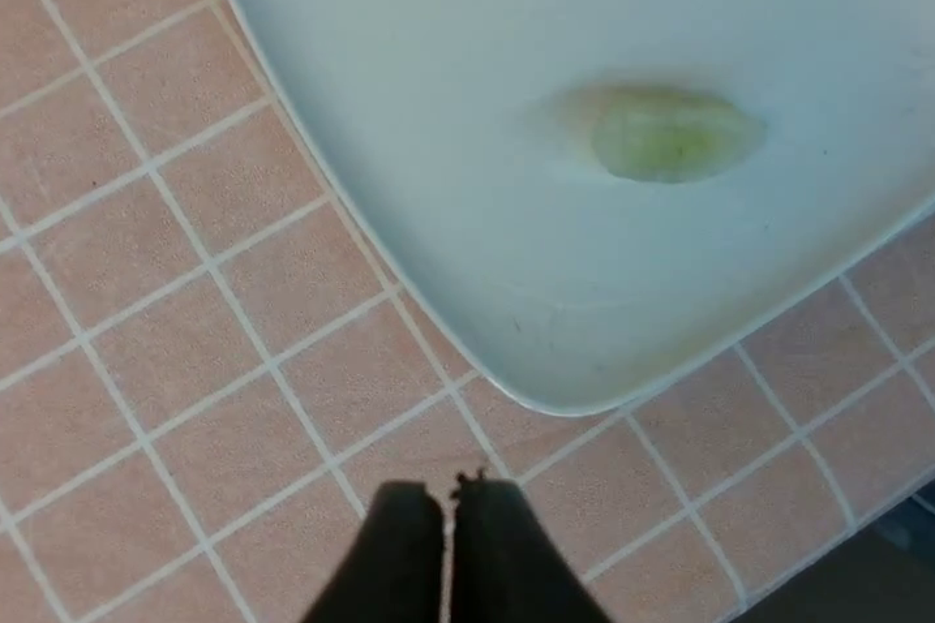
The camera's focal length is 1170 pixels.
1. Does the pale green dumpling at pixel x=672, y=137 measure less than 1.9cm from side to side? True or false?
False.
2. What size is the pale green dumpling at pixel x=672, y=137 along its longest edge? Answer in centimetres. Leave out the unit.
5.8
